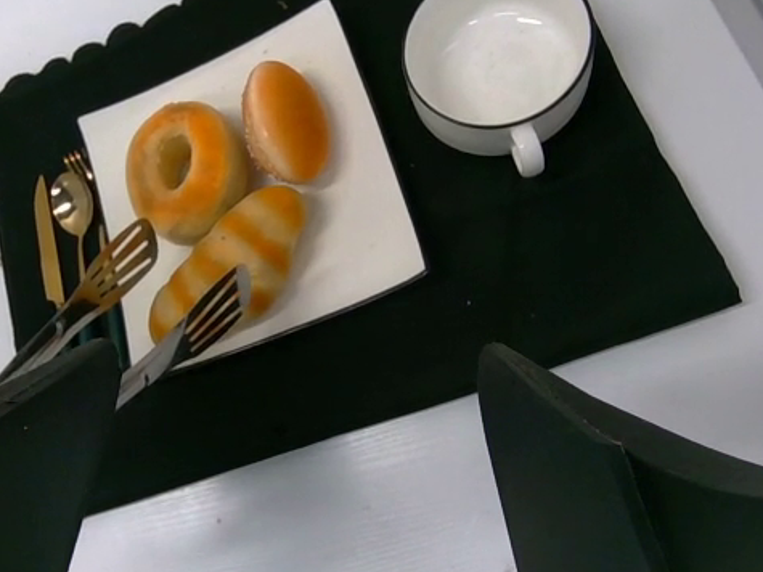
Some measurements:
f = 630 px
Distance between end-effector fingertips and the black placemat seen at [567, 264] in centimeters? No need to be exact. 26 centimetres
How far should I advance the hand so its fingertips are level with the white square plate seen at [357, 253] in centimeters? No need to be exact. 19 centimetres
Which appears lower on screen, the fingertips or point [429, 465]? point [429, 465]
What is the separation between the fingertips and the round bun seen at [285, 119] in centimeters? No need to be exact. 27 centimetres
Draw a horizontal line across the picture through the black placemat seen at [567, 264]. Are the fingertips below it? yes
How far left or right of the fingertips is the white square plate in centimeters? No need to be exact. right by 3 centimetres
